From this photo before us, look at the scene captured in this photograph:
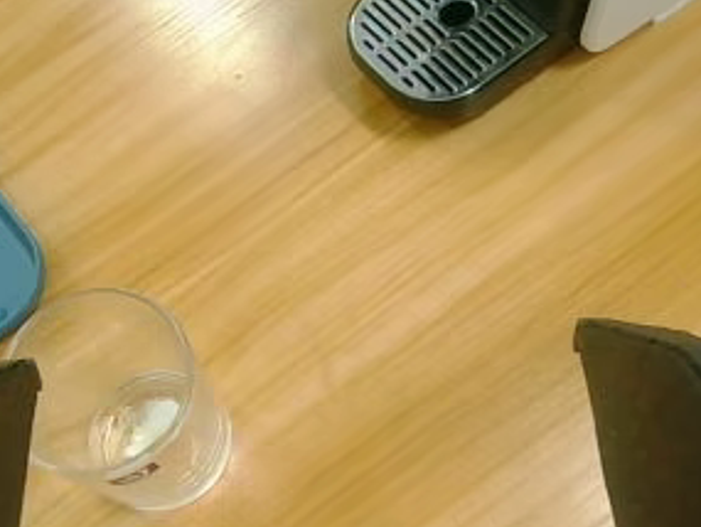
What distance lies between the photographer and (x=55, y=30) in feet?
1.468

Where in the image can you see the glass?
(124,407)

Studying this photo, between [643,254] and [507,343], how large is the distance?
0.252 feet

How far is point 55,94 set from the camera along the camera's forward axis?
425mm

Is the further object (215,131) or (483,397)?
(215,131)

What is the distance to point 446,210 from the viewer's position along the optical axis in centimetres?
37.4

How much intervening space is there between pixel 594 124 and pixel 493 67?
0.060m

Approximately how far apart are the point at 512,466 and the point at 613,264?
10.9 centimetres

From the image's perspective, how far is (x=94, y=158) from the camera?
403 millimetres

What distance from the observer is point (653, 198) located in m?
0.370

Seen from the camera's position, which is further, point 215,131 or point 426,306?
point 215,131

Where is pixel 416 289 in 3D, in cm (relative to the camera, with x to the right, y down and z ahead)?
(3.1, 1.3, 35.4)

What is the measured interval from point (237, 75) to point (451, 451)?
0.237 meters

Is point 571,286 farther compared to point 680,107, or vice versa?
point 680,107

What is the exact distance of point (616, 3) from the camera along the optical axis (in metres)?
0.379

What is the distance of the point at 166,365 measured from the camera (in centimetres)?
33.8

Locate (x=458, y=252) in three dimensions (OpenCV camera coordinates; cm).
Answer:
(5.2, -0.4, 36.2)

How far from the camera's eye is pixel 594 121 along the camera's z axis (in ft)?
1.291
